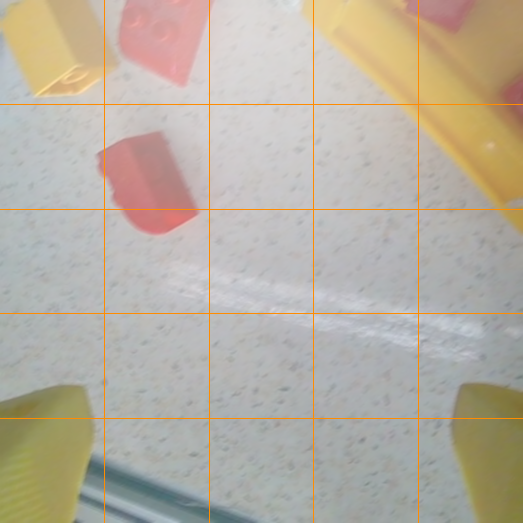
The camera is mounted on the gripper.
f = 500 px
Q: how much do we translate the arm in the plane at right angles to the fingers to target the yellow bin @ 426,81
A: 5.3 cm right / 4.2 cm up
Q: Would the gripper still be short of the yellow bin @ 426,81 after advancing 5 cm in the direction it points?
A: Yes
